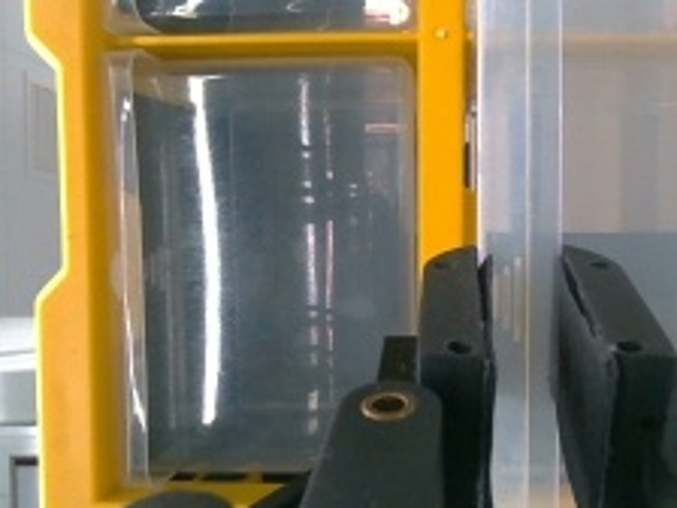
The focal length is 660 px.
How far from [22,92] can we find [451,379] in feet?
6.89

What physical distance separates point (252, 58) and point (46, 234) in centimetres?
191.2

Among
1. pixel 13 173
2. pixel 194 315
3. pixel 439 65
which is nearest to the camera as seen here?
pixel 439 65

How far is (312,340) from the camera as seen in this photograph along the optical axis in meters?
0.18

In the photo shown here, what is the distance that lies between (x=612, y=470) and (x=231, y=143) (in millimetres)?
140

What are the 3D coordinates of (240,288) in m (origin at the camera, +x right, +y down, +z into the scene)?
(-0.026, 0.010, 0.188)

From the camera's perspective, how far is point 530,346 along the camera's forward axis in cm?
8.6

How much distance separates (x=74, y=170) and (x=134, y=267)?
28 mm

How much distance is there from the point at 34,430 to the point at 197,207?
1.41 m

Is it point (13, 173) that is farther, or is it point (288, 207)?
point (13, 173)

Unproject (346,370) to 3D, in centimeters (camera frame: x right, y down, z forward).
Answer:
(0.3, 3.2, 18.3)

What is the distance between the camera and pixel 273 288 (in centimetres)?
18.7

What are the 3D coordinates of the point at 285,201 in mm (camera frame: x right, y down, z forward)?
(-14, -14, 185)

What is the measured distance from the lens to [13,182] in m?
1.92

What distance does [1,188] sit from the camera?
191.2 centimetres

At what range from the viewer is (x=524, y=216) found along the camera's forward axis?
0.09m

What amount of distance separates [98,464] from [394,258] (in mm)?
94

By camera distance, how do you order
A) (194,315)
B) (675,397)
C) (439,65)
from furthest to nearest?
(194,315) > (439,65) > (675,397)

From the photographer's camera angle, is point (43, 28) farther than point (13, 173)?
No

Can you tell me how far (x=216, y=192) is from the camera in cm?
18.8

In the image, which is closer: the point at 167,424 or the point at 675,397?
the point at 675,397

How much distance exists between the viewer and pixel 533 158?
0.08 meters

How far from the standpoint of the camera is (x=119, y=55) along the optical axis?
183mm
